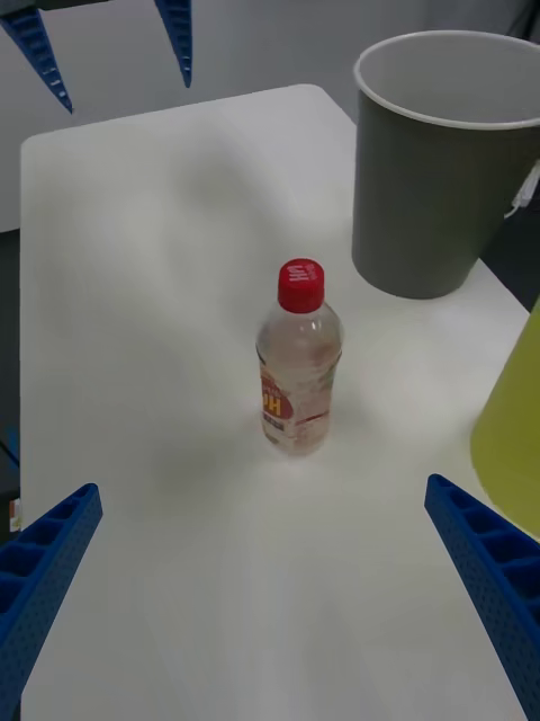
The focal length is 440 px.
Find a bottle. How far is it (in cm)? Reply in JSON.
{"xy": [299, 362], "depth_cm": 31.8}
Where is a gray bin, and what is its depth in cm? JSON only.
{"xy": [438, 169], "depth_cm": 40.1}
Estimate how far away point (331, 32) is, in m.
1.636
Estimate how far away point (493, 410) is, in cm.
37.9
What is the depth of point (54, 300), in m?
0.564
